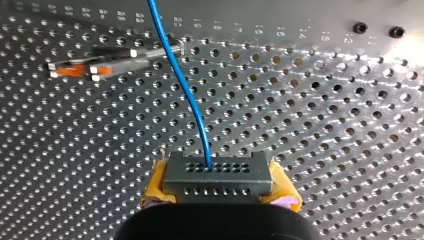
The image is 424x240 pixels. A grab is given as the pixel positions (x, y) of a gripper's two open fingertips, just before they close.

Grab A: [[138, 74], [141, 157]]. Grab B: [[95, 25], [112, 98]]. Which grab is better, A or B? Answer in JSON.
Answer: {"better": "B", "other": "finger_hits_object"}

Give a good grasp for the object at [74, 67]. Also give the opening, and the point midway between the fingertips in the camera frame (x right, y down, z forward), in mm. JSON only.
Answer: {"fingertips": [[100, 34], [107, 89]], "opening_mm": 33, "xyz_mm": [-66, -40, 183]}

